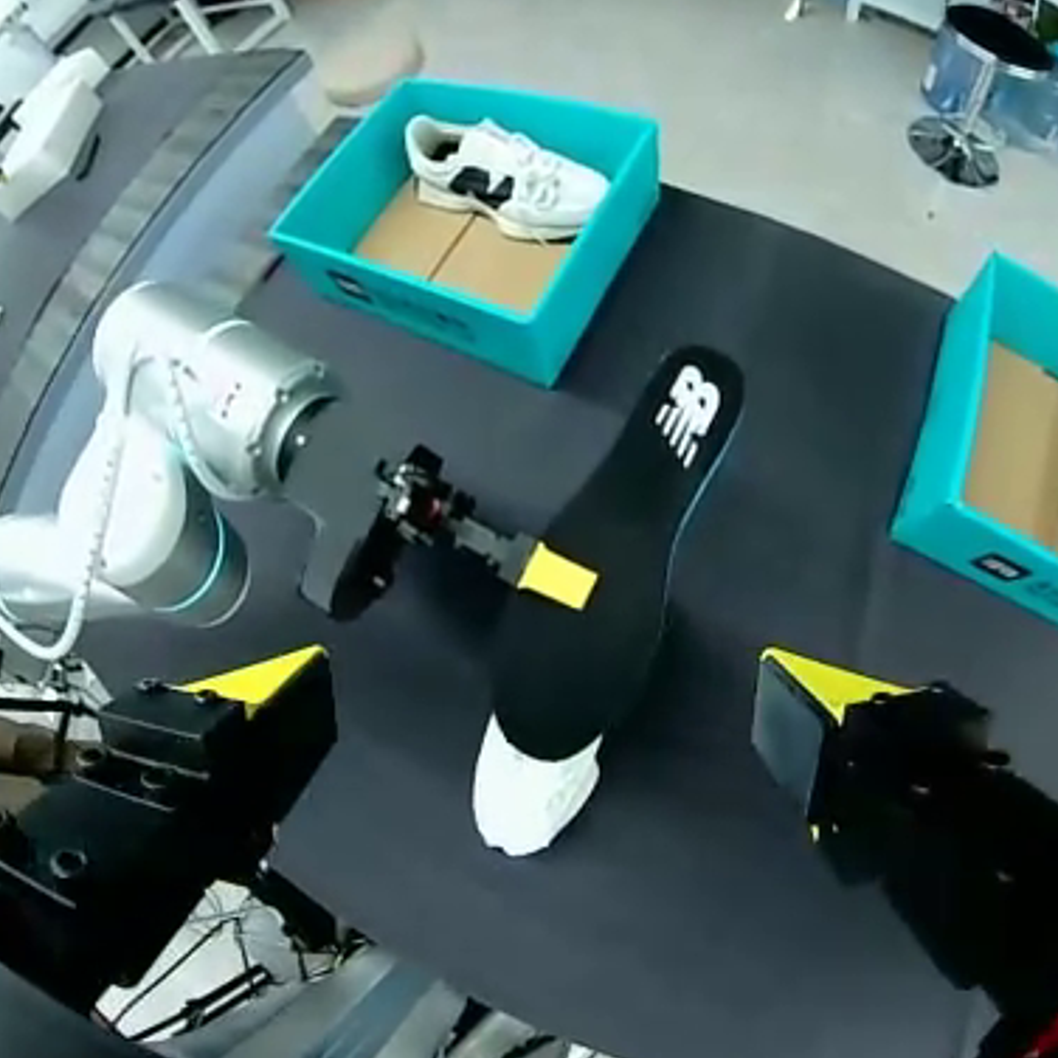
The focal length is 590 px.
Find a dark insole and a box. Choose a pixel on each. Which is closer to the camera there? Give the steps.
Dark insole: at (575, 665), depth ≈ 30.6 cm
Box: at (1056, 485), depth ≈ 50.1 cm
Depths: 30.6 < 50.1
Answer: dark insole
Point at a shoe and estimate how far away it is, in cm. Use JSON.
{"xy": [488, 173], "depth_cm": 66.2}
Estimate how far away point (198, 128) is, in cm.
101.3
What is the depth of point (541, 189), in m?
0.649
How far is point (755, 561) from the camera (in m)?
0.551
